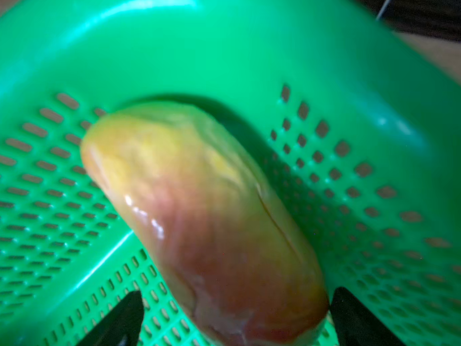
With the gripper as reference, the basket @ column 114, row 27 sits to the left.
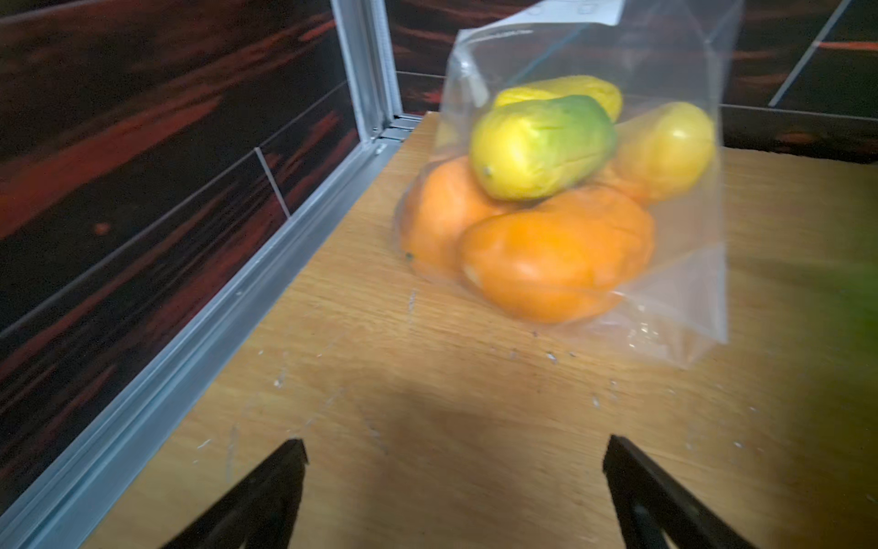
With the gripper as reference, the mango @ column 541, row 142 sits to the right.
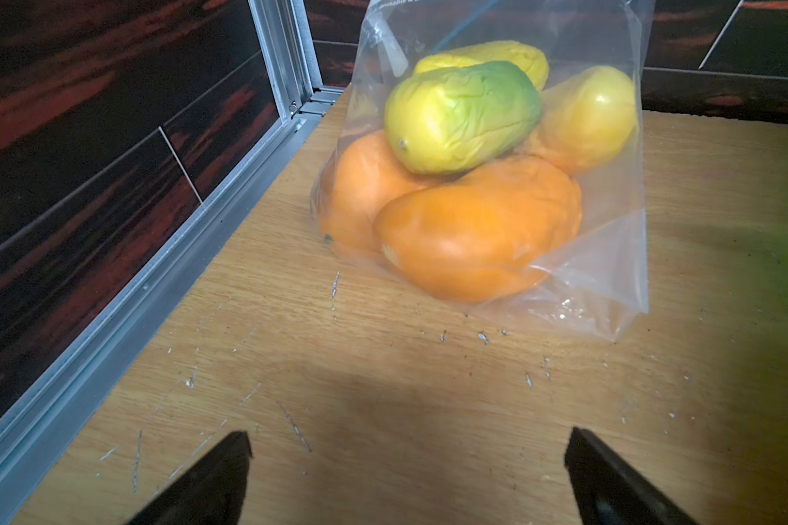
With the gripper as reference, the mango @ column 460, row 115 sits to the right.
